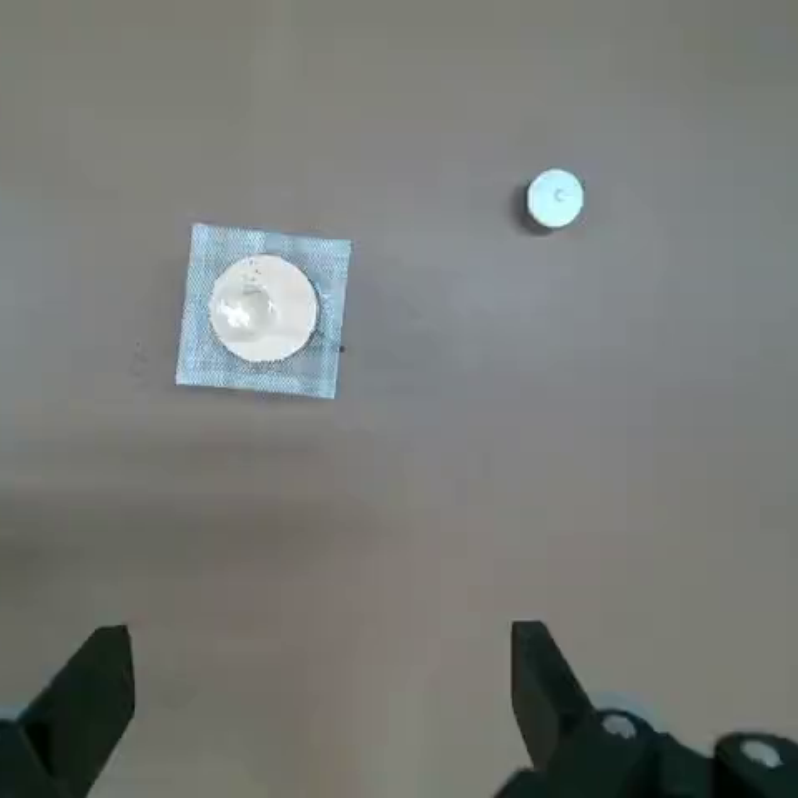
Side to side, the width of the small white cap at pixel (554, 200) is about 5.4cm.
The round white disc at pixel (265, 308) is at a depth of 50.1cm.
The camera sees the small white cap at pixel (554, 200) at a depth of 59.6cm.
